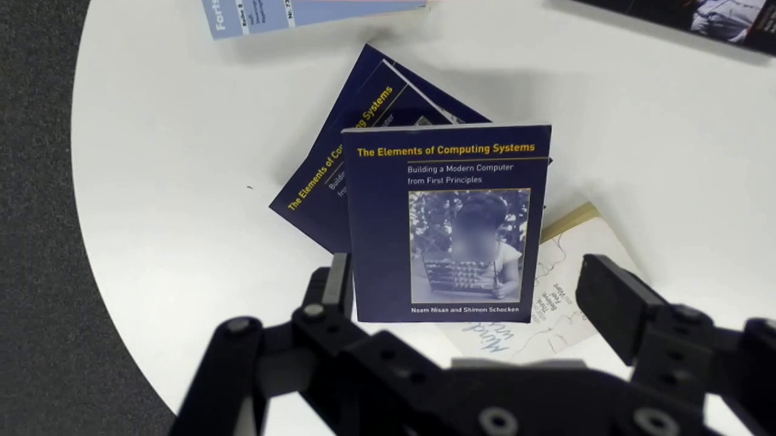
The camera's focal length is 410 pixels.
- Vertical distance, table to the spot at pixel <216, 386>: 394 mm
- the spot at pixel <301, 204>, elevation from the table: 37 mm
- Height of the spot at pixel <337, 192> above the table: 37 mm
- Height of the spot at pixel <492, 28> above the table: 0 mm
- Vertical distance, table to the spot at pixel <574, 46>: 0 mm
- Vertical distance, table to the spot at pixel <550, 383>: 392 mm
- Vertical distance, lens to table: 458 mm
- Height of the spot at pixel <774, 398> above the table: 376 mm
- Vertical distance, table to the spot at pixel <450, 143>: 55 mm
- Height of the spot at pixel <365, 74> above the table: 24 mm
